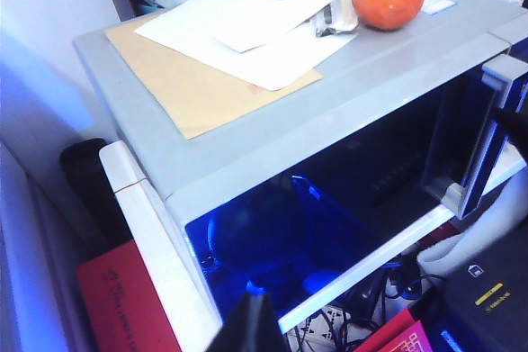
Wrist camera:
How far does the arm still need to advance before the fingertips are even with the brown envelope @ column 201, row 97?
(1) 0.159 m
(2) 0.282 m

2

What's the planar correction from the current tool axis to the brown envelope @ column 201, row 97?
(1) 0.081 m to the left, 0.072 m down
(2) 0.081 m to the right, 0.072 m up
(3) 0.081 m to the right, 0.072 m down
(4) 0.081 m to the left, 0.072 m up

1

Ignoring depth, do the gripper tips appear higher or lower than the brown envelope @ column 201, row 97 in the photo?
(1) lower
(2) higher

1

